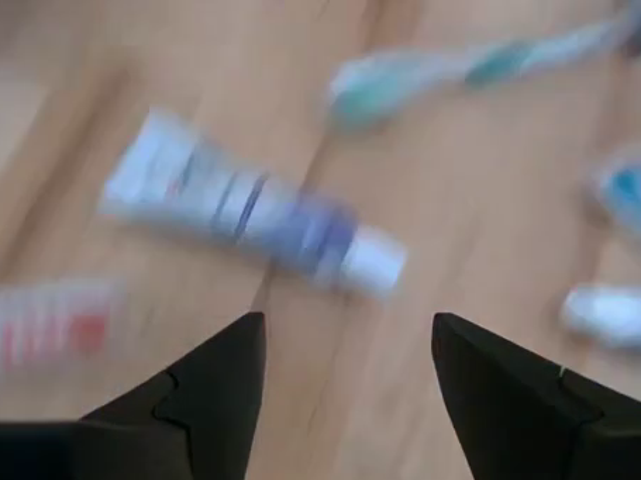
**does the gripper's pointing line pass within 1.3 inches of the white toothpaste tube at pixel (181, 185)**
No

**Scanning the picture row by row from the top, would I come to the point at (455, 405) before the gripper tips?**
No.

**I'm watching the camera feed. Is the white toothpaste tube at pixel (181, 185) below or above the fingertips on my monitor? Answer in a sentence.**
The white toothpaste tube at pixel (181, 185) appears above the fingertips in the picture.

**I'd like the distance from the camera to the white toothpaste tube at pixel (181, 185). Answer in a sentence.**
I'd estimate 5.9 inches.

